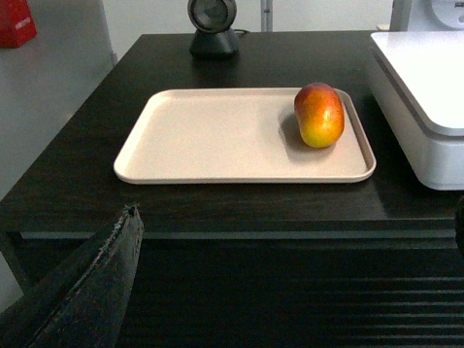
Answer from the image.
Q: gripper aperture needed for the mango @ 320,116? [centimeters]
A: 5.8 cm
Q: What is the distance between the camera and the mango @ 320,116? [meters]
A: 0.463 m
